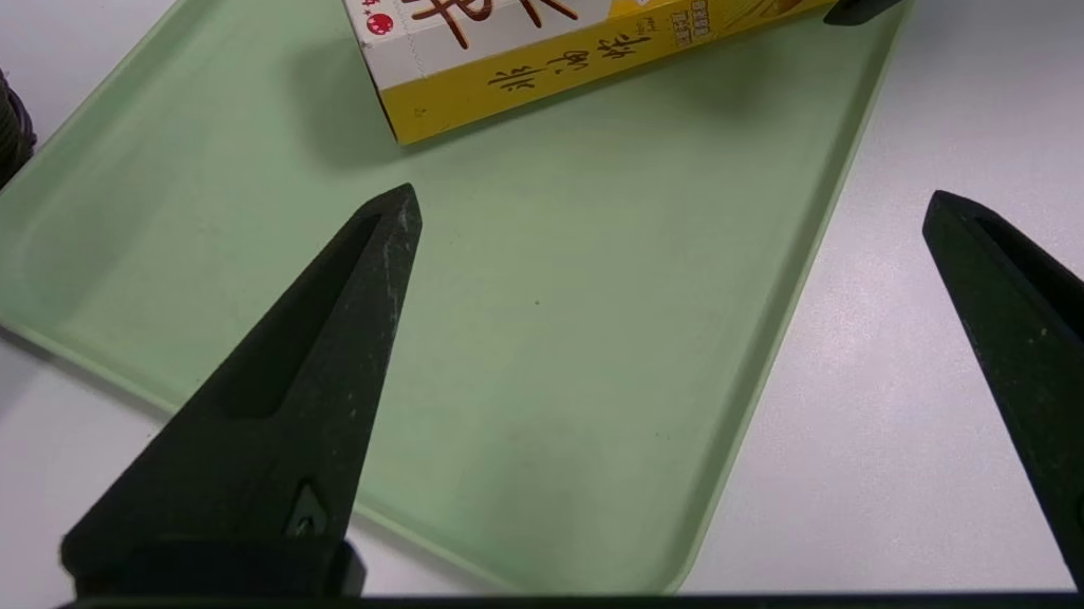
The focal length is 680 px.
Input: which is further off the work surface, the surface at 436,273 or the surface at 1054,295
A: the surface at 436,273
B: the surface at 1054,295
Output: B
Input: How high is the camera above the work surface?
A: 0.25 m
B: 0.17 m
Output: A
